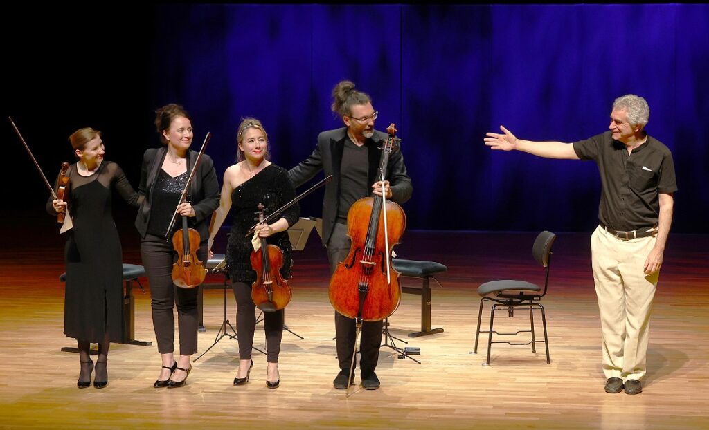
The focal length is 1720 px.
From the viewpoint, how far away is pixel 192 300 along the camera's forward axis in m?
8.49

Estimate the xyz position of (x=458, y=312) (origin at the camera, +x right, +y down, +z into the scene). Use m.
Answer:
(0.76, 0.71, 12.49)

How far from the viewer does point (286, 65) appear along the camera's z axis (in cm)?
2320

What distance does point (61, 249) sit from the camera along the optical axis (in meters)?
18.8

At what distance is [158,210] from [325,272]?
8.17m

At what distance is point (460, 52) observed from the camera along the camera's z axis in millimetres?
22406

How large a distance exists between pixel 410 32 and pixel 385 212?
49.9 feet

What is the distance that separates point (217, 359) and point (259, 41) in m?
13.8

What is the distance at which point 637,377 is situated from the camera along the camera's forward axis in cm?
838

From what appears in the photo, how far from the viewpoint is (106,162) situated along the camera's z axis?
8.53 meters

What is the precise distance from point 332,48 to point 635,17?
4.03m

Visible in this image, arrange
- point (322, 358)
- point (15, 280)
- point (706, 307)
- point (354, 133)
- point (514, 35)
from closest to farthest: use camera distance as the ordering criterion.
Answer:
1. point (354, 133)
2. point (322, 358)
3. point (706, 307)
4. point (15, 280)
5. point (514, 35)

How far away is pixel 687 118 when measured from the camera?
21.8m

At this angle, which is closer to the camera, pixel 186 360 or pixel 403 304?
pixel 186 360

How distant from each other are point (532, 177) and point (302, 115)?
3.21 metres

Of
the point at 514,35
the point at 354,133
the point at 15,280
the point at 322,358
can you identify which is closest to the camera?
the point at 354,133

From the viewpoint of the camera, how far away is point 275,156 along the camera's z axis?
23.6m

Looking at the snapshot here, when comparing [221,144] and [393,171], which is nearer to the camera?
[393,171]

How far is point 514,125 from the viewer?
74.0ft

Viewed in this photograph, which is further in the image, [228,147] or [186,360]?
[228,147]

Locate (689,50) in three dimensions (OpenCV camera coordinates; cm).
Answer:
(421, -208, 2169)

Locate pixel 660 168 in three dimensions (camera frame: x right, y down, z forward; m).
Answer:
(1.44, -0.22, 8.11)

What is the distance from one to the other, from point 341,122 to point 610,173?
13.8m
